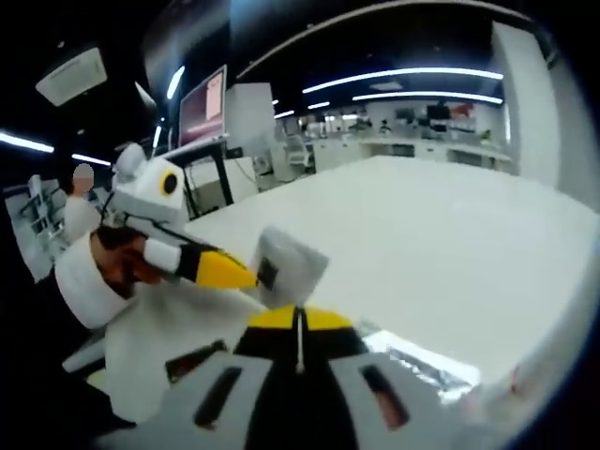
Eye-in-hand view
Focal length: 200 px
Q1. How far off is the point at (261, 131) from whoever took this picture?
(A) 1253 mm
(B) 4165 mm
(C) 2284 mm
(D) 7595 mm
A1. (B) 4165 mm

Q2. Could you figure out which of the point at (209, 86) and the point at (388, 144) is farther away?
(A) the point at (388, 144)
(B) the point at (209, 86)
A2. (A) the point at (388, 144)

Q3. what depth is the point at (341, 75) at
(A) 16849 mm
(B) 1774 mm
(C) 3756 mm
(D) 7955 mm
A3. (C) 3756 mm

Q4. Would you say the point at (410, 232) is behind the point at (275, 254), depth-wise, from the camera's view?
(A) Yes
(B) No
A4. (A) Yes

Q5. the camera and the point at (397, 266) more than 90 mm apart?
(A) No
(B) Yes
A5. (B) Yes

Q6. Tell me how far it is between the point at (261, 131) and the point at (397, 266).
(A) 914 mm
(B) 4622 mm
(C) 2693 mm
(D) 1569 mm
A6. (B) 4622 mm

